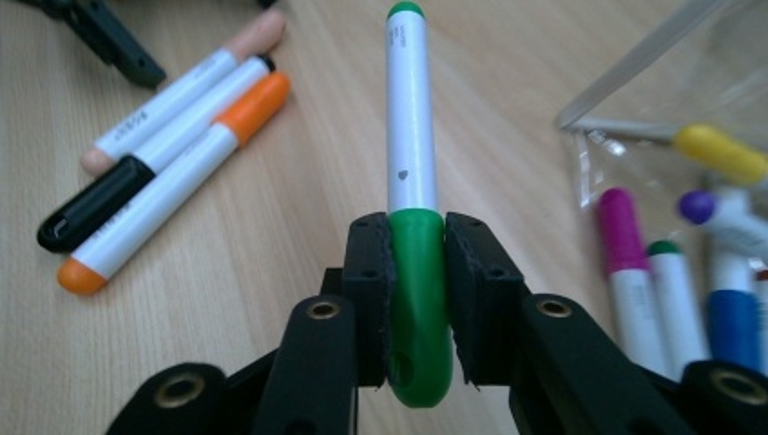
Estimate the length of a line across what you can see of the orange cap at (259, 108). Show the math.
Physical size ≈ 1.6 cm
Endpoints: (245, 94), (268, 117)
Size in pixels = √((268 − 245)² + (117 − 94)²) = 33 px
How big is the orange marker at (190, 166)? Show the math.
Physical size ≈ 13.2 cm
Endpoints: (66, 289), (283, 75)
Size in pixels = √((283 − 66)² + (289 − 75)²) = 305 px
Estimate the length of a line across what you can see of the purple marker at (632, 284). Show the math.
Physical size ≈ 1.6 cm
Endpoints: (613, 289), (651, 281)
Size in pixels = √((651 − 613)² + (289 − 281)²) = 39 px
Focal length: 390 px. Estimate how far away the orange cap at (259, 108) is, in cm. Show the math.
Depth = focal length × physical size ÷ size in pixels = 390 × 1.6 ÷ 33 = 18.9 cm
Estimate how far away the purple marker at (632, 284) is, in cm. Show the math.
Depth = focal length × physical size ÷ size in pixels = 390 × 1.6 ÷ 39 = 16.0 cm
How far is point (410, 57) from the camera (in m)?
0.15
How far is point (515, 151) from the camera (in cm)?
22.0
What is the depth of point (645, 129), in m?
0.23
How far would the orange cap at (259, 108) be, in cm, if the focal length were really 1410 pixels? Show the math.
Depth = focal length × physical size ÷ size in pixels = 1410 × 1.6 ÷ 33 = 68.4 cm
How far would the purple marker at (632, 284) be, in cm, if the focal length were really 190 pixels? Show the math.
Depth = focal length × physical size ÷ size in pixels = 190 × 1.6 ÷ 39 = 7.8 cm
